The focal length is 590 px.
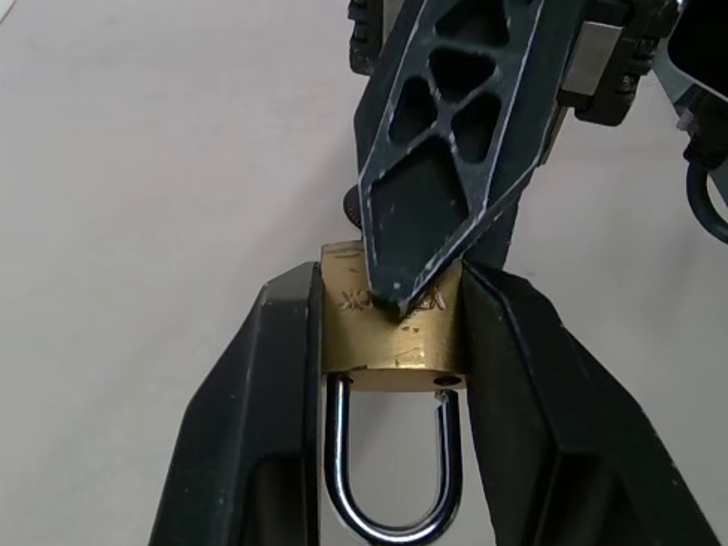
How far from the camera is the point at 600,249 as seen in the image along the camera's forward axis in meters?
0.261

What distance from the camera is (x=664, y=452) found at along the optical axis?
0.223 ft

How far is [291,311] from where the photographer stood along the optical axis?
8.3 centimetres

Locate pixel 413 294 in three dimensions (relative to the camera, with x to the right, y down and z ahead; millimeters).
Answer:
(7, 3, 90)

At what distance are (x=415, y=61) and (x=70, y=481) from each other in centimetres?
18.9

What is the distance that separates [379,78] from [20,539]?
7.56 inches

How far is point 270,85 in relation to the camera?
0.315 metres

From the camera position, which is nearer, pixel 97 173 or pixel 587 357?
pixel 587 357

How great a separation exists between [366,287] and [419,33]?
0.132ft

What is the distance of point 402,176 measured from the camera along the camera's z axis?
8.4 centimetres

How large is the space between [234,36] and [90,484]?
0.841ft

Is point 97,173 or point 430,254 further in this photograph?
point 97,173

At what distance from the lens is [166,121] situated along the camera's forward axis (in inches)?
11.93

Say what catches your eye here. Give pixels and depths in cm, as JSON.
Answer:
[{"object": "padlock", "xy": [394, 330], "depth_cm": 9.2}]

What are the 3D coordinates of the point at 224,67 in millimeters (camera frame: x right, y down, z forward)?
(-79, -117, 325)

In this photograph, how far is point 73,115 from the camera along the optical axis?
306mm

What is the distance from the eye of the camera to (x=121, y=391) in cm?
21.9

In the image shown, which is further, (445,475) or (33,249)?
(33,249)
